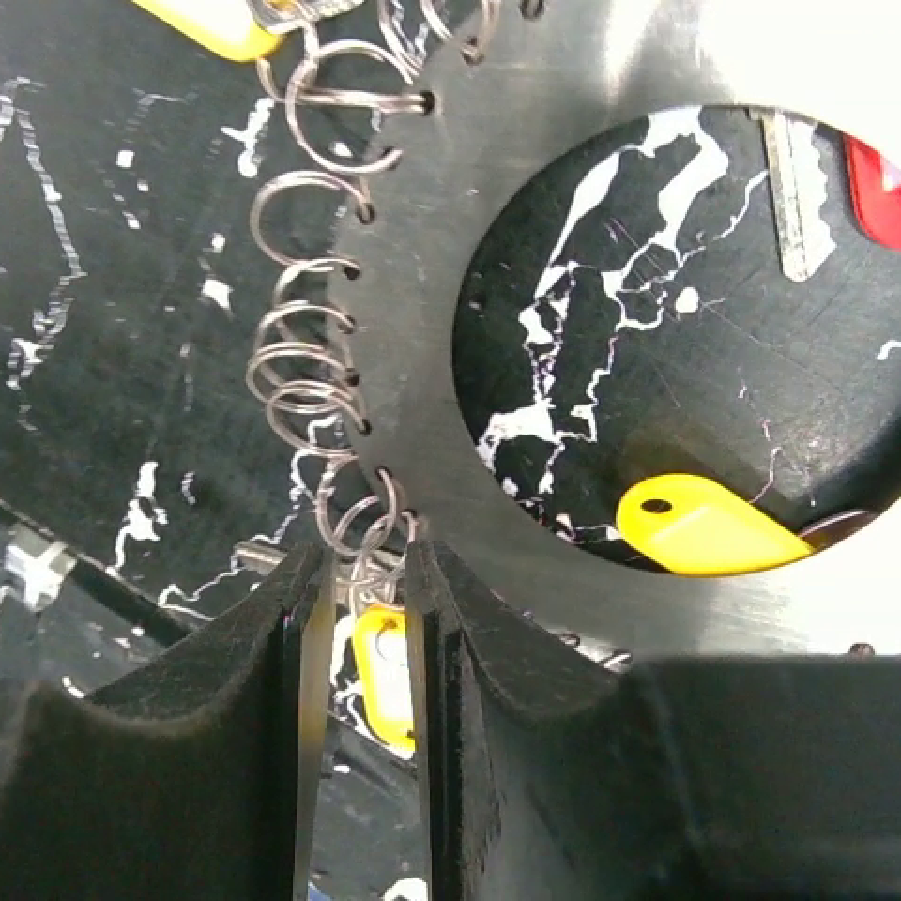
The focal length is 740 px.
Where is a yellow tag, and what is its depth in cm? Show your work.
Pixel: (682, 520)
Endpoints: (632, 488), (763, 570)
Size in pixels = √((763 - 632)² + (570 - 488)²) = 155 px
Actual size ≈ 3.1 cm
Distance from the camera = focal length × actual size / size in pixels = 740 × 3.1 / 155 = 14.8 cm
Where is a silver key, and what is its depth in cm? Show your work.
Pixel: (794, 173)
Endpoints: (782, 113), (814, 273)
Size in pixels = √((814 - 782)² + (273 - 113)²) = 163 px
Actual size ≈ 2.7 cm
Distance from the camera = focal length × actual size / size in pixels = 740 × 2.7 / 163 = 12.3 cm
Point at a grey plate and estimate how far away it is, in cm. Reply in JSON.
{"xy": [599, 64], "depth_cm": 12.4}
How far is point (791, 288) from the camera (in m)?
0.130
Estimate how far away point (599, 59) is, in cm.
12.4
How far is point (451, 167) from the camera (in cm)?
13.9
